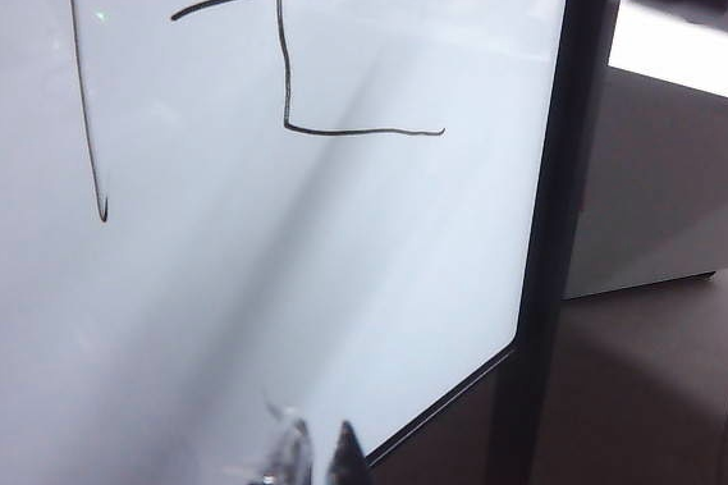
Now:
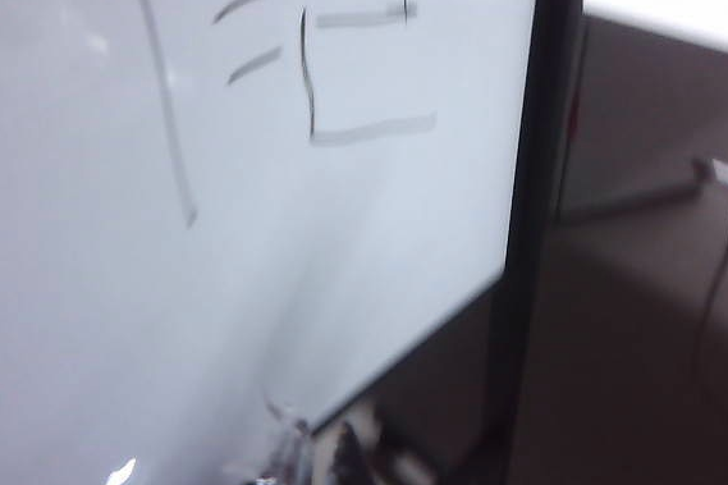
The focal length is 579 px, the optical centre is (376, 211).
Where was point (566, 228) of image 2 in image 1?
[571, 313]
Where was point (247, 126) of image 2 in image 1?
[197, 89]
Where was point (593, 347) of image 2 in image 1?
[602, 446]
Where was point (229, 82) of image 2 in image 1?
[174, 17]
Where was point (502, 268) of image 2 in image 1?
[512, 338]
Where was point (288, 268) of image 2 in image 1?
[245, 300]
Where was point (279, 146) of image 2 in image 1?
[241, 127]
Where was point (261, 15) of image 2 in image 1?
out of view
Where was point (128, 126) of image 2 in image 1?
[15, 52]
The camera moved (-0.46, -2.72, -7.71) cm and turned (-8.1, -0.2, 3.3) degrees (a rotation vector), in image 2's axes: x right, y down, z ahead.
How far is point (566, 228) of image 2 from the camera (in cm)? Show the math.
Match in image 1: (571, 313)
Lens distortion: small
Without the rotation = (571, 313) rotated by (8.1, 0.2, -3.3) degrees = (574, 219)
Disparity in y = 219 − 228 = -9 px, too small to triangulate
Depth ≈ 158.2 cm
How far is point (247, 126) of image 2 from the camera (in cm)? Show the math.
Match in image 1: (197, 89)
Lens distortion: small
Without the rotation = (197, 89) rotated by (8.1, 0.2, -3.3) degrees = (183, 12)
Disparity in y = 12 − 126 = -114 px
Pixels from centre = 12 − 211 = -199 px
Depth = (focal length × move down − pixels from centre × move ahead) ÷ disparity = (579 × (-2.72) − (-199) × (-7.71)) ÷ (-114) = (-1574.88 − 1534.29) ÷ (-114) = -3109.17 ÷ (-114) = 27.3 cm
